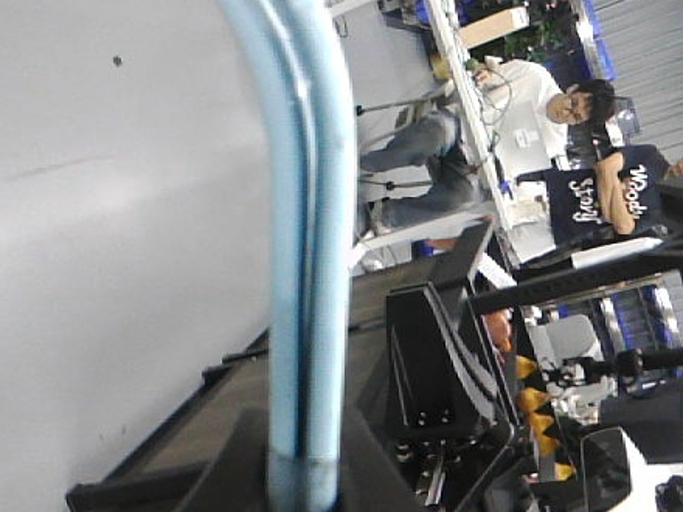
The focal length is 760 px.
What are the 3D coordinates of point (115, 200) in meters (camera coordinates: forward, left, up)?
(1.838, 0.546, 0.133)

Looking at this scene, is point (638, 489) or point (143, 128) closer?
point (638, 489)

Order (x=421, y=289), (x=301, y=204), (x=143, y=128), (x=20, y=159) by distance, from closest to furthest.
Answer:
(x=301, y=204) < (x=421, y=289) < (x=20, y=159) < (x=143, y=128)

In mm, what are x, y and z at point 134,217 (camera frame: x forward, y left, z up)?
(1890, 515, 94)

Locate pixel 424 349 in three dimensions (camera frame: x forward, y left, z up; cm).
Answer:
(39.5, -4.2, -4.8)

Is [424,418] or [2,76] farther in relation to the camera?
[2,76]

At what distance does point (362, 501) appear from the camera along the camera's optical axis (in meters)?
0.089

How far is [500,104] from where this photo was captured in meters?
3.382

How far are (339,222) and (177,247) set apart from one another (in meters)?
2.028

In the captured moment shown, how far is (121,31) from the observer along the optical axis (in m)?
2.047

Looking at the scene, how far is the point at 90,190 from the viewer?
1.745 m

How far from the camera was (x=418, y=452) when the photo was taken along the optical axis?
16.59 inches

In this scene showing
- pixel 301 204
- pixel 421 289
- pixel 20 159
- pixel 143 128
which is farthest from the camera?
pixel 143 128

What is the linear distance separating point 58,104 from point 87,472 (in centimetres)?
81.0

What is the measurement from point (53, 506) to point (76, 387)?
23.8 cm

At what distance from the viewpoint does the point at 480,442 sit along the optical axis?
0.422 metres

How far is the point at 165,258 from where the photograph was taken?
200.9 cm

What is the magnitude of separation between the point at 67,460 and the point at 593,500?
1.302 metres

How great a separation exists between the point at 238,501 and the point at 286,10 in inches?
2.19

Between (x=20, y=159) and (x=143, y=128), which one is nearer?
(x=20, y=159)

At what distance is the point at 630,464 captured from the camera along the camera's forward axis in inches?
16.75

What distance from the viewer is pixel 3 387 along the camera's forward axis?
134.7 centimetres

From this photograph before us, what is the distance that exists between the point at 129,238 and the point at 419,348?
1.547 metres
